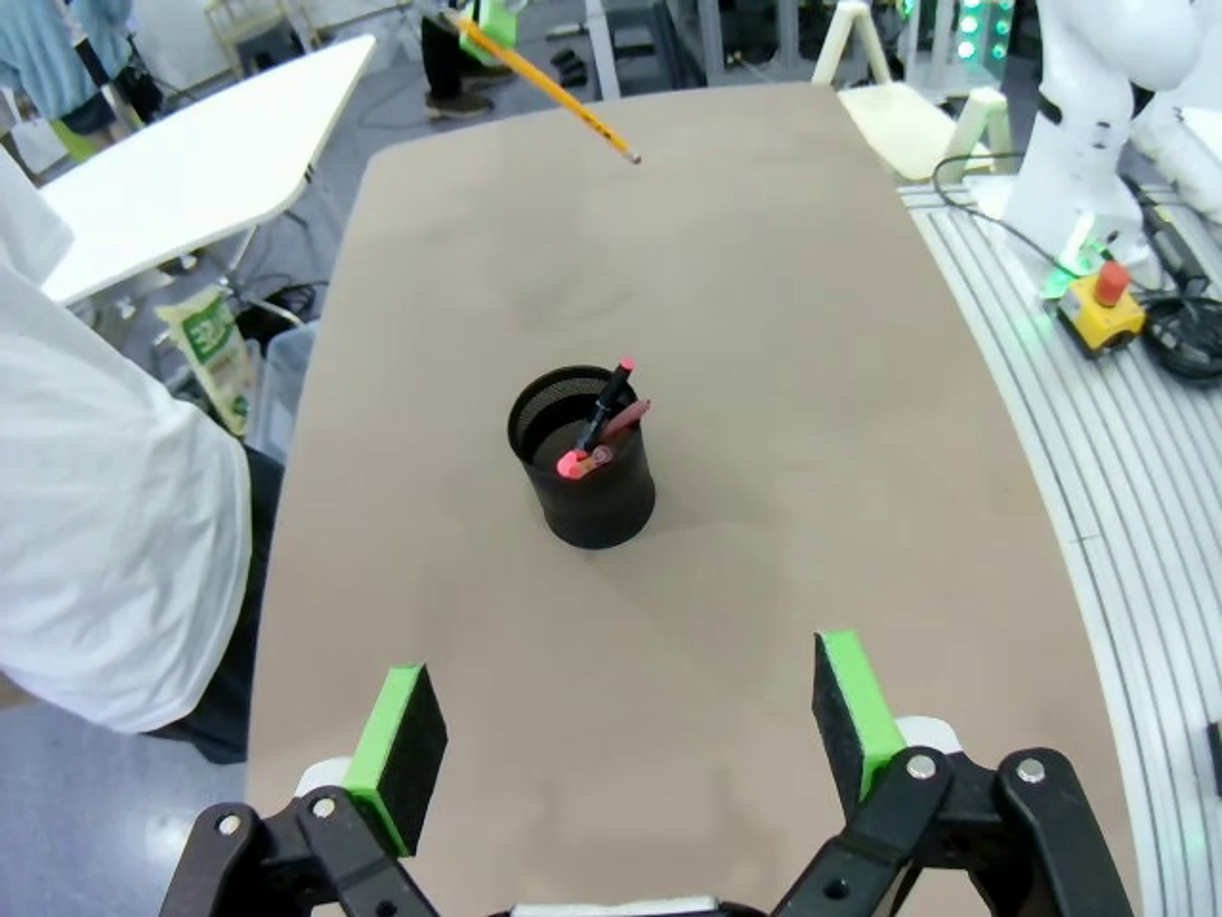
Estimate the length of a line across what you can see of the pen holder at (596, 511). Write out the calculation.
Actual size ≈ 12.4 cm
Edges: (545, 374), (624, 540)
Size in pixels = √((624 - 545)² + (540 - 374)²) = 184 px
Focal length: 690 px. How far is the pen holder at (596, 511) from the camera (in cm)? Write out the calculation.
Depth = focal length × actual size / size in pixels = 690 × 12.4 / 184 = 46.5 cm
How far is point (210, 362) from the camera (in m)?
1.624
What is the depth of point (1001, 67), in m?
2.177
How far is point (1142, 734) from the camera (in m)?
0.456
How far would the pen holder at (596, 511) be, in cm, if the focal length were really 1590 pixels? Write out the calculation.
Depth = focal length × actual size / size in pixels = 1590 × 12.4 / 184 = 107.2 cm
